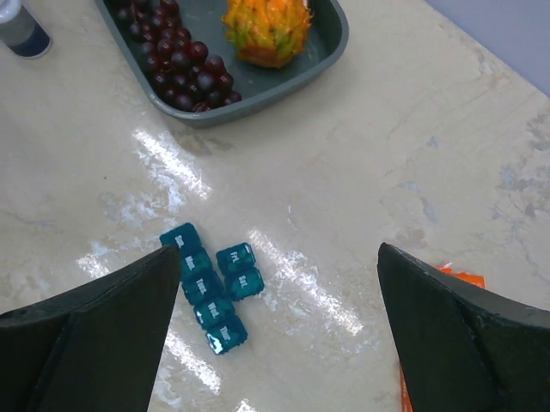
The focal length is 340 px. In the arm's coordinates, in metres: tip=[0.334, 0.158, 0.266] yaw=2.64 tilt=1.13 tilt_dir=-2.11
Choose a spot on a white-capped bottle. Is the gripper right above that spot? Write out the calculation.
White-capped bottle: at (23, 34)
Where the gripper would land: (262, 279)
Gap right in the picture ≈ -0.284 m
Gap up in the picture ≈ 0.277 m
Picture right, in the arm's axes = (cos(yaw), sin(yaw)) = (cos(2.64), sin(2.64)) = (-0.877, 0.481)
Picture up, in the arm's axes = (-sin(yaw), cos(yaw)) = (-0.481, -0.877)
Move = gap right × picture right + gap up × picture up = -0.284 × (-0.877, 0.481) + 0.277 × (-0.481, -0.877) = (0.116, -0.380) m
New position = tip + move = (0.334, 0.158) + (0.116, -0.380) = (0.450, -0.222) m
Length of the move = √(0.116² + (-0.380)²) = 0.397 m
Lined up (within 0.02 m)? 0.397 ≥ 0.02, so no
